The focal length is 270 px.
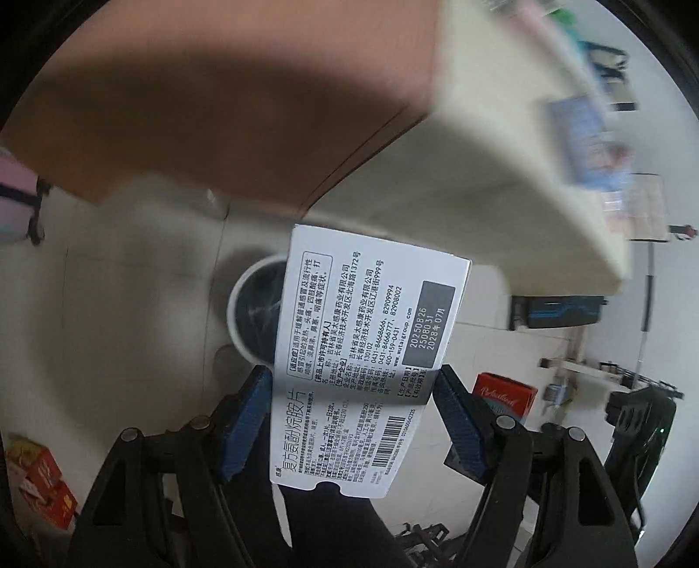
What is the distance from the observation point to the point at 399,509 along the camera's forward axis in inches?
41.87

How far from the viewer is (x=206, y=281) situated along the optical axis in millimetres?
696

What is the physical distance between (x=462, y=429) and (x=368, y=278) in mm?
61

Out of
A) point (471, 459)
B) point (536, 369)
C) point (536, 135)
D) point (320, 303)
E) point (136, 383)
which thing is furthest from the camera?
point (536, 369)

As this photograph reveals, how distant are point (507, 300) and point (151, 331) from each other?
1456 mm

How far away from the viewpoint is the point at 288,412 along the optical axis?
10.5 centimetres

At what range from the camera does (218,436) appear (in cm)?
6.3

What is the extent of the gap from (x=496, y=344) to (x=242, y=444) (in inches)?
51.47

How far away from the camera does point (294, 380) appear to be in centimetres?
10.2

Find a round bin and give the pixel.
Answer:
(256, 315)

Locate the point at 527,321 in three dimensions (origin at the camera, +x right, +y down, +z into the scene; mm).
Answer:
(880, 126, 1145)

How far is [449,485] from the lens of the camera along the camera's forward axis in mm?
1176

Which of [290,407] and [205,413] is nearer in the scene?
[290,407]

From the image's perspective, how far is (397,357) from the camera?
100 millimetres

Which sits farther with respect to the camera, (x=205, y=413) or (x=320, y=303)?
(x=205, y=413)

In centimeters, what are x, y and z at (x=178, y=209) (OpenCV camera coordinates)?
(-51.6, -25.6, 64.2)

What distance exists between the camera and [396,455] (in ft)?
0.36

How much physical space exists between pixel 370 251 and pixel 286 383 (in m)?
0.06
